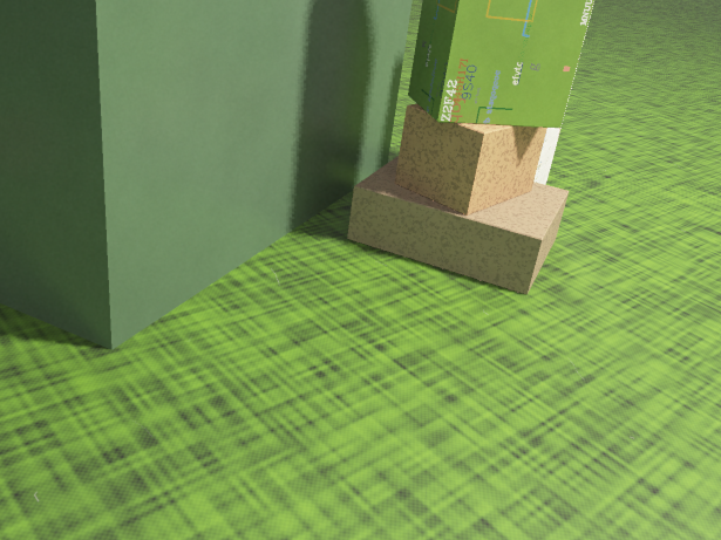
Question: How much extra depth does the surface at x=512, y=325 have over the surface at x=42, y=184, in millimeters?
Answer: Estimated 103 millimetres.

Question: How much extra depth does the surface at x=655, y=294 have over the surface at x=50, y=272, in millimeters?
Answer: Estimated 145 millimetres.

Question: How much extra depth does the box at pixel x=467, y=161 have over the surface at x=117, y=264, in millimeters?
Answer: Estimated 117 millimetres.

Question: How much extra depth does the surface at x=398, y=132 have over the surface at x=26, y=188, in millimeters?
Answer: Estimated 440 millimetres.

